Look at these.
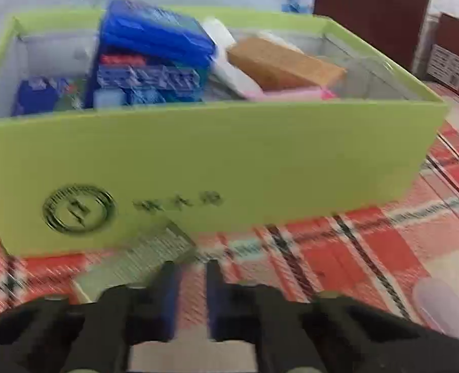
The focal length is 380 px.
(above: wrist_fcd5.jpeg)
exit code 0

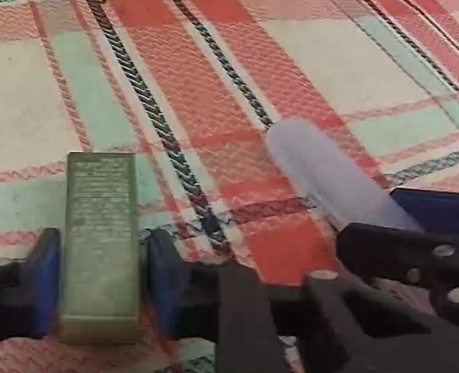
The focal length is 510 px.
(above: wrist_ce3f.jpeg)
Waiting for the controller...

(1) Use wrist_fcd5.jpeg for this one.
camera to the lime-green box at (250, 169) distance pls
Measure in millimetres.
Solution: 187 mm
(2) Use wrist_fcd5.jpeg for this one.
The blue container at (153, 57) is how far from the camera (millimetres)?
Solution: 154 mm
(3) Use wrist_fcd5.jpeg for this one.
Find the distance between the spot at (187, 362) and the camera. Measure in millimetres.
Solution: 155 mm
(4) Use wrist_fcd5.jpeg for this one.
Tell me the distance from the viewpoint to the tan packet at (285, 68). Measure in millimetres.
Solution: 209 mm
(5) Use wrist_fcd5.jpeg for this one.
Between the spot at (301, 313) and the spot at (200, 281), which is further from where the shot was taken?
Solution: the spot at (200, 281)
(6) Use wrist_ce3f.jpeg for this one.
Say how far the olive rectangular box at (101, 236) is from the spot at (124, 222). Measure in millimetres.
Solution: 8 mm
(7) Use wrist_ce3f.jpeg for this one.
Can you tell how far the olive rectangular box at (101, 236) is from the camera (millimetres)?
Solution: 137 mm
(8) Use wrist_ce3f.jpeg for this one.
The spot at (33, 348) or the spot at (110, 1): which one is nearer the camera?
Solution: the spot at (33, 348)
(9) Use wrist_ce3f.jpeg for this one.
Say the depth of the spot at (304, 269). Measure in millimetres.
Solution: 182 mm
